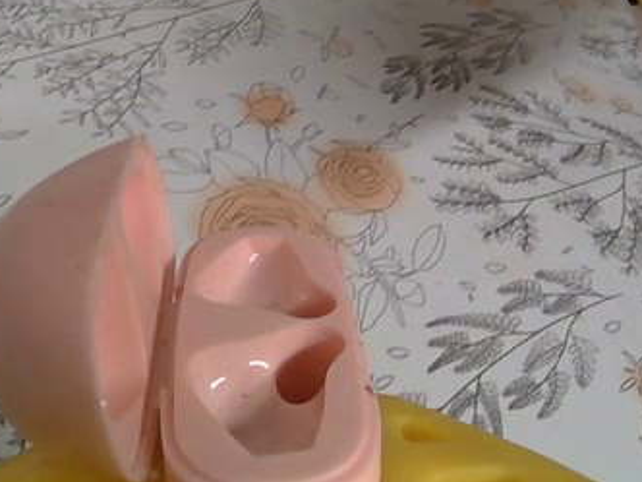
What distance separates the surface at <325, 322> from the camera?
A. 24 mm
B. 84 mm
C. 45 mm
B.

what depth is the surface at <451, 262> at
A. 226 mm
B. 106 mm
A.

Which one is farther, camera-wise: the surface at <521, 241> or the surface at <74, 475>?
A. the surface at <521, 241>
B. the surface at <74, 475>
A.

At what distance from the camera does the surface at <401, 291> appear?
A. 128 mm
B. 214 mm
B.

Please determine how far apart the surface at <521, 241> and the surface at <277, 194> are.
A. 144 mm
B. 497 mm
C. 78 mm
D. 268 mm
C.

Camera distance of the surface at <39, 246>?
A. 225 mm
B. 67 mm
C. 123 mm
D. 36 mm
B.

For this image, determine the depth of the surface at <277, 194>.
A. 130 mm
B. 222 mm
B.

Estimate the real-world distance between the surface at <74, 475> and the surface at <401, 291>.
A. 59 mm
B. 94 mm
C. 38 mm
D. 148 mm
D.

